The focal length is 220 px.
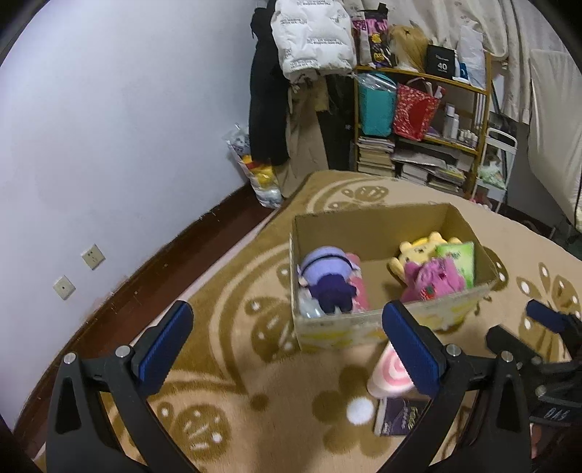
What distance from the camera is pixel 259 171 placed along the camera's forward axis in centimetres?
114.5

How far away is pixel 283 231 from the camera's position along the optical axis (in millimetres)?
455

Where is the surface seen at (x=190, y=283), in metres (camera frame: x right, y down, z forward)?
(-0.456, 0.215, 0.965)

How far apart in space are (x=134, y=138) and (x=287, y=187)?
0.830 metres

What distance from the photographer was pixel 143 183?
804mm

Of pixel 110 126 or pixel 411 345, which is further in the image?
pixel 110 126

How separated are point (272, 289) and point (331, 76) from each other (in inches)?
46.33

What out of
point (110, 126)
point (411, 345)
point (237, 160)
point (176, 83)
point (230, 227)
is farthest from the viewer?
point (230, 227)

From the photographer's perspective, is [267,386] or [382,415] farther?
[267,386]

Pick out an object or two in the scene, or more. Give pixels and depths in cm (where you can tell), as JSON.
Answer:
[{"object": "pink plush", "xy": [434, 277], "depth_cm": 18.6}, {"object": "purple doll", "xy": [329, 276], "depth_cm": 26.5}, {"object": "dark card pack", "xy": [398, 418]}, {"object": "cluttered shelf", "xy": [417, 120], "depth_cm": 79.5}, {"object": "cardboard box", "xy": [367, 325], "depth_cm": 19.8}, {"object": "green pack", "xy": [458, 261], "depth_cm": 21.6}]

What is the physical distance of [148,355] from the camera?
61mm

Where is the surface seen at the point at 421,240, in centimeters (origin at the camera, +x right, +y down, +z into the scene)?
(20.5, 0.4, 30.3)

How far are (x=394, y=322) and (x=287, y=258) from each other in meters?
0.307

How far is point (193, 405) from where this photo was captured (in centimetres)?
21.2

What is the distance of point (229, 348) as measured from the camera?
0.906ft

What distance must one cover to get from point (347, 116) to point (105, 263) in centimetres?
141.4

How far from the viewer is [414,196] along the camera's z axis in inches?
19.59

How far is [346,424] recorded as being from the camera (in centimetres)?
18.1
